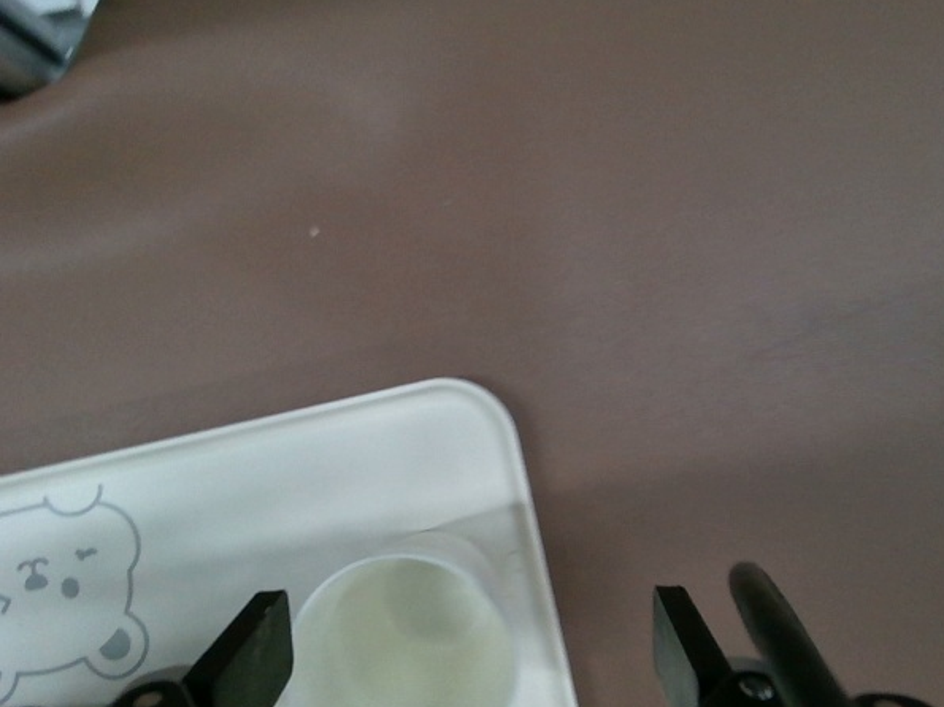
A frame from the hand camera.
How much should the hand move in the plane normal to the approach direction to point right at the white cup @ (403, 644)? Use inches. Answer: 1.4 in to the left, 2.9 in down
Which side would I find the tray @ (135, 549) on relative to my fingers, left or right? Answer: left
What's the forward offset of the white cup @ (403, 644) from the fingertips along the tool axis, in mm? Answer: ~103 mm
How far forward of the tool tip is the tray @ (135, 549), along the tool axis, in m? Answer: ~0.120 m
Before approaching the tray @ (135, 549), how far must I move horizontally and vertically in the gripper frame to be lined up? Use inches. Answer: 6.5 in to the left, 1.4 in down
